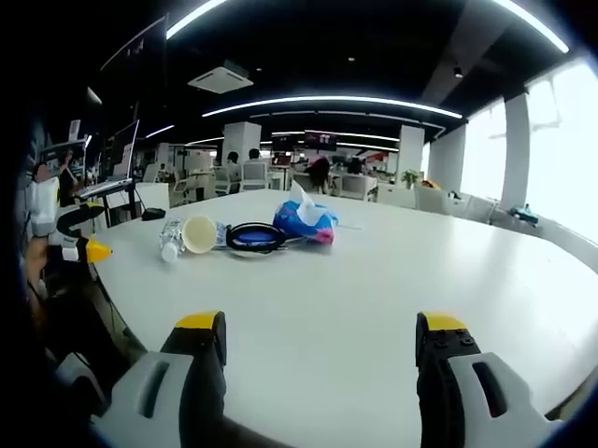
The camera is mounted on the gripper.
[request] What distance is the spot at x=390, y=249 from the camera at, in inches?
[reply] From the viewpoint of this photo, the spot at x=390, y=249 is 18.9 in away.
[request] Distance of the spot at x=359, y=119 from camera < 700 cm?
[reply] yes
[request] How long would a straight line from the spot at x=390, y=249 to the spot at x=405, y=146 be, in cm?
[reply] A straight line from the spot at x=390, y=249 to the spot at x=405, y=146 would be 509.3 cm long.
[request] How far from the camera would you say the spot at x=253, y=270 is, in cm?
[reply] The z-distance from the camera to the spot at x=253, y=270 is 31.9 cm.
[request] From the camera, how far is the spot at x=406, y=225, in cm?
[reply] In this image, the depth of the spot at x=406, y=225 is roughly 77.2 cm.
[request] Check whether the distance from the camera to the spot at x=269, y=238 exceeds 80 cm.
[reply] no
